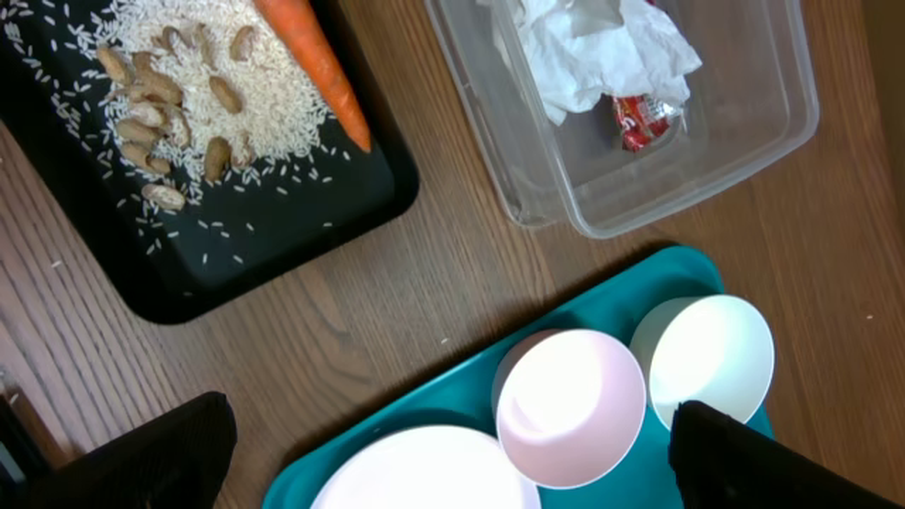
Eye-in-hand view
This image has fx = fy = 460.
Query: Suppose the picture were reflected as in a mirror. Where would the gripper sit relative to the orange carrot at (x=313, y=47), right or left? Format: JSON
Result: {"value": "left"}
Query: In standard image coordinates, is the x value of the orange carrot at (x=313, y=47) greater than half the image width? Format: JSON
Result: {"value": "no"}
